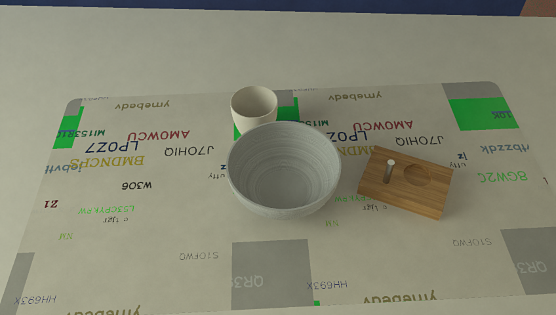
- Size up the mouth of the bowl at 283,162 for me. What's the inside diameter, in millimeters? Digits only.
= 121
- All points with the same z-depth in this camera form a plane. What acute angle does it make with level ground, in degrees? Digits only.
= 40
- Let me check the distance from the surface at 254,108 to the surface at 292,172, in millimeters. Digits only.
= 110
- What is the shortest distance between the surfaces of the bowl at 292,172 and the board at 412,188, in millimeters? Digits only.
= 30
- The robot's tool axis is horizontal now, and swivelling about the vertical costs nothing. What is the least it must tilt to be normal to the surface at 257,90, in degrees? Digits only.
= 1
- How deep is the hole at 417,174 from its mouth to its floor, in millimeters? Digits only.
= 6
